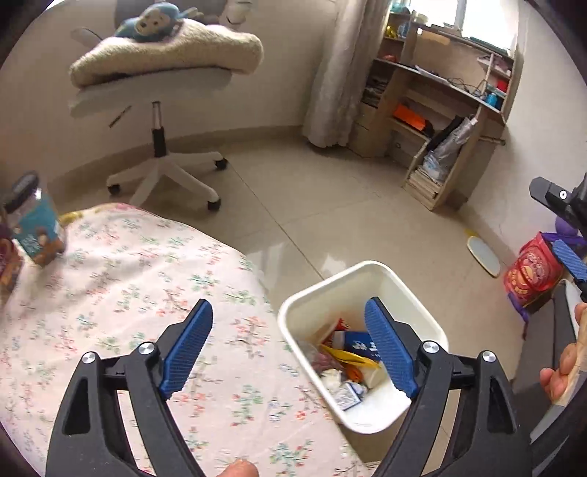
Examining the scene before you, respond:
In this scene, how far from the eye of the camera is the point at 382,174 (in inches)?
50.96

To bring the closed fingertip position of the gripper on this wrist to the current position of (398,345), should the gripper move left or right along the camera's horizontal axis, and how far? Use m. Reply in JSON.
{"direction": "right", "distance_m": 0.041}

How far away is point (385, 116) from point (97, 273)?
5.319ft

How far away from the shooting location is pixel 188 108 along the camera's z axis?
0.950 m

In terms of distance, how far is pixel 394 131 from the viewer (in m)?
1.412

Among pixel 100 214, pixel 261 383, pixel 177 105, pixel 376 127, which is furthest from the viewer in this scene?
pixel 376 127

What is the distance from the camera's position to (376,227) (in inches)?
35.52

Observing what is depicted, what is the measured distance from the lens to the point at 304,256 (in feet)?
2.381

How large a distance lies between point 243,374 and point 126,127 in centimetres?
121.4

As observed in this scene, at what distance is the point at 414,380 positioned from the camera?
0.184 feet

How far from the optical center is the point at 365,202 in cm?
101.9

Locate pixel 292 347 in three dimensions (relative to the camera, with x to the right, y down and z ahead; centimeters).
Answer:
(0.4, 12.7, 25.5)

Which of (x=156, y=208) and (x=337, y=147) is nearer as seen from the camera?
(x=156, y=208)

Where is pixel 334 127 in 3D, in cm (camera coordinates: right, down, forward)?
(27.4, -69.4, 122.0)

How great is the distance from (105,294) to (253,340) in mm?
234

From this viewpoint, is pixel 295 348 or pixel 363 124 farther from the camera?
pixel 363 124

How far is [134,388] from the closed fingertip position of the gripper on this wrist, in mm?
97

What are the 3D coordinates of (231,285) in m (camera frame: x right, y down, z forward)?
(-0.080, 0.059, 0.303)

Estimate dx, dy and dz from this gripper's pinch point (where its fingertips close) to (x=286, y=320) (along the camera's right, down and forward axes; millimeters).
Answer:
(-3, 71, 167)

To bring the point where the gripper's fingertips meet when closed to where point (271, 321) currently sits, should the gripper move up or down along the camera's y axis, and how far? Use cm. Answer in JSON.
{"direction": "down", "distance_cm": 6.6}

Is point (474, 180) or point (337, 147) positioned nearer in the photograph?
point (474, 180)

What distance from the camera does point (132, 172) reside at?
728 mm

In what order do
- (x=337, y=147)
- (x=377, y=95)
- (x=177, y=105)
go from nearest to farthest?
1. (x=177, y=105)
2. (x=377, y=95)
3. (x=337, y=147)

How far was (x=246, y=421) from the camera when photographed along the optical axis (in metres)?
0.186

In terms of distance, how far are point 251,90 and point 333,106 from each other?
472mm

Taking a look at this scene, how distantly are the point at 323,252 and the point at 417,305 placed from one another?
441 mm

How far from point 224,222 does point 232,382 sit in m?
0.620
